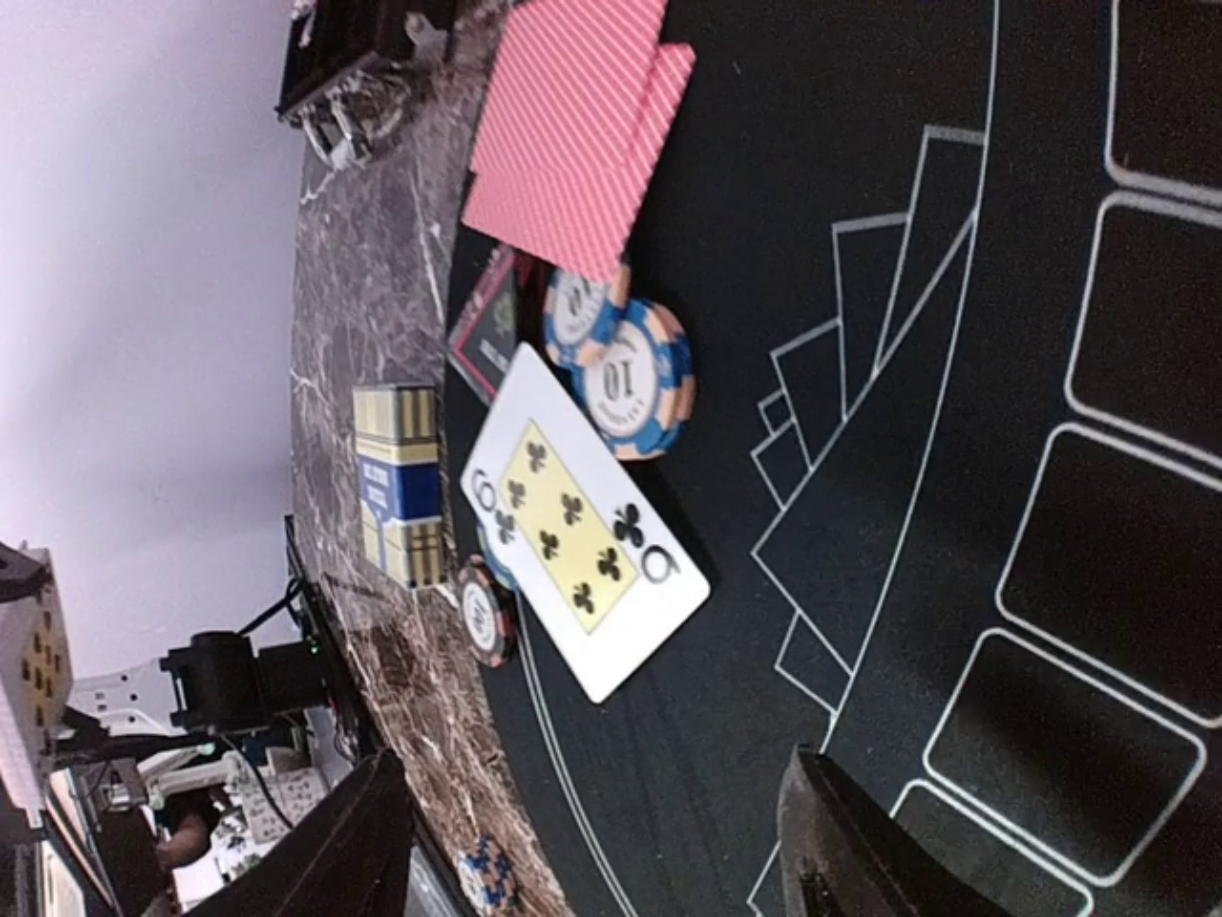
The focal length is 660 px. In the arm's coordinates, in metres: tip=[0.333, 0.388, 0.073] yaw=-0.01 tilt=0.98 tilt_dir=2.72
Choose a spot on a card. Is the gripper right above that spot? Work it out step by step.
Card: pixel (608, 581)
Spot straight below the gripper: (811, 690)
Offset right in the image ~ -0.061 m
Offset up in the image ~ 0.011 m
Image right, in the arm's axes = (cos(yaw), sin(yaw)) = (cos(-0.01), sin(-0.01)) = (1.000, -0.010)
Image up, in the arm's axes = (-sin(yaw), cos(yaw)) = (0.010, 1.000)
Move = offset right * image right + offset up * image up = -0.061 * (1.000, -0.010) + 0.011 * (0.010, 1.000) = (-0.061, 0.012) m
Goal = tip + move = (0.333, 0.388) + (-0.061, 0.012) = (0.272, 0.400) m
Length of the move = sqrt((-0.061)**2 + 0.012**2) = 0.062 m
Lined up (within 0.02 m)? 0.062 >= 0.02, so no
